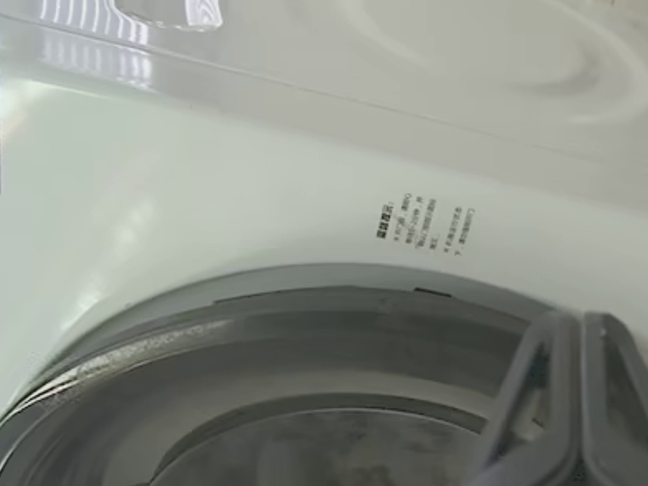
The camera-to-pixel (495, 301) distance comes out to forty-one centimetres.
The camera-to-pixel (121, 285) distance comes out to forty-five centimetres.
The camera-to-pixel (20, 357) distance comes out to forty-nine centimetres.
